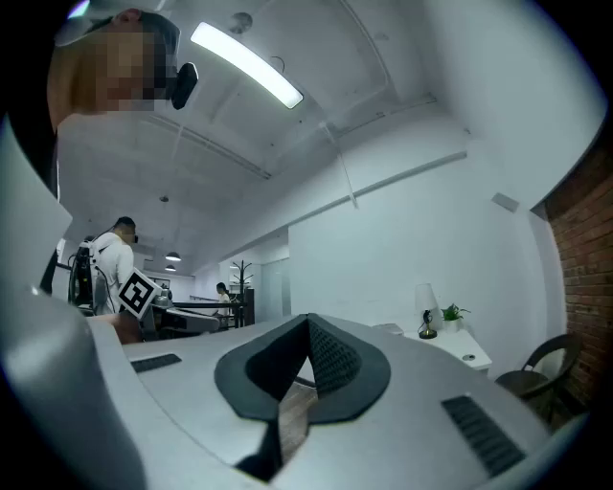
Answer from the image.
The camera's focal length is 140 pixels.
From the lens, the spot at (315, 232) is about 1.79 m away.
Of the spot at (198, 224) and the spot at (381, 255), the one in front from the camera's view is the spot at (381, 255).
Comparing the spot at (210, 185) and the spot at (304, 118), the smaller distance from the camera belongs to the spot at (304, 118).
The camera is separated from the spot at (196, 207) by 3.68 m.
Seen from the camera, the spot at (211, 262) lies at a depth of 4.21 m.
